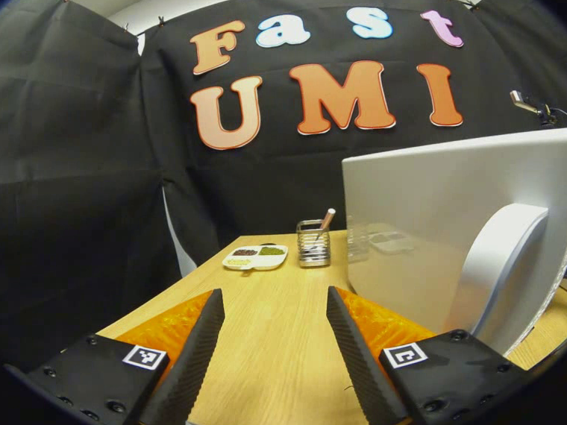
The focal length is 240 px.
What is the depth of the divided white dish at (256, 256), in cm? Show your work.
True span ≈ 16.6 cm
Edge pixels: (224, 257), (286, 257)
Span in pixels = 286 − 224 = 62 px
Depth = focal length × true span / span in pixels = 240 × 16.6 / 62 = 64.3 cm
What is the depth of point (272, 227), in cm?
97.2
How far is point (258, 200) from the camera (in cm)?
95.2
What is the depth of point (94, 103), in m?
0.67
